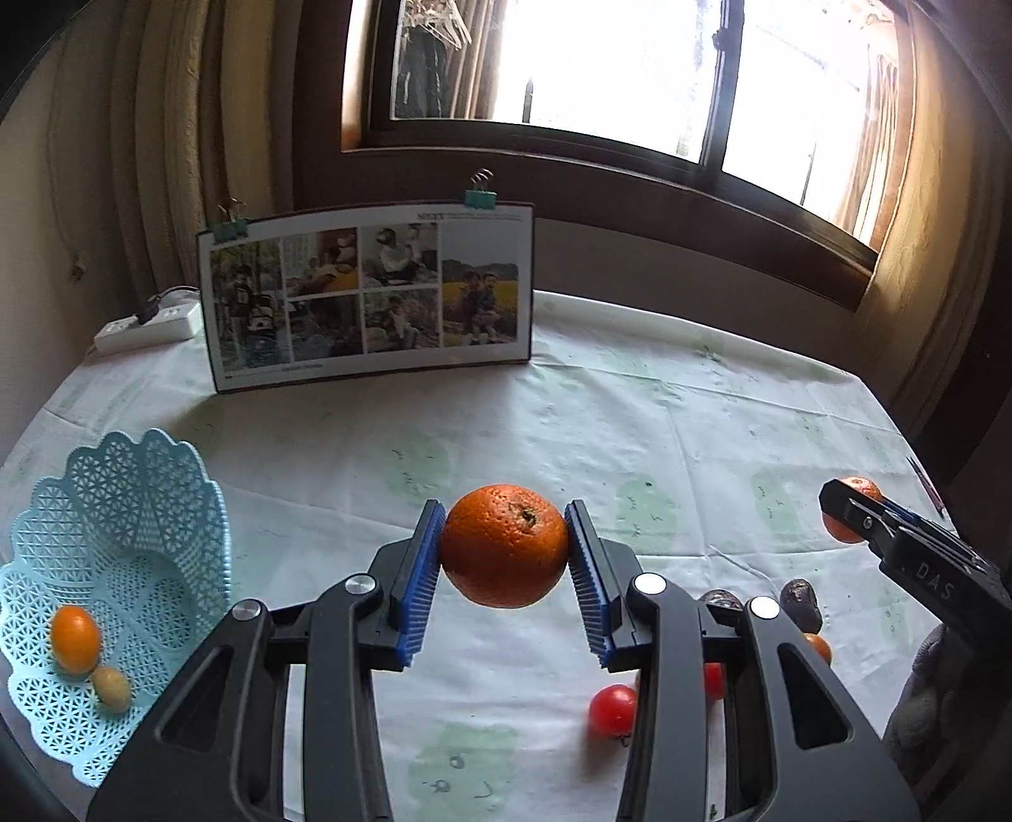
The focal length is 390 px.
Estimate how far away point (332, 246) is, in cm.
26.6
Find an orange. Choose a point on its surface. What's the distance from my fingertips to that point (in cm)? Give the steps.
Where the fingertips would meet: at (501, 516), depth ≈ 13.1 cm
Orange: at (504, 546), depth ≈ 9.8 cm
Forward = object depth − fingertip depth = 9.8 − 13.1 = -3.3 cm
Right of the fingertips ≈ 0.1 cm
Down from the fingertips ≈ 0.0 cm
Total distance = √(forward² + right² + down²) = √((-3.3)² + 0.1² + 0.0²) = 3.3 cm
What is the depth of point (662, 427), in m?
0.303
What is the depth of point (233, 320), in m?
0.260
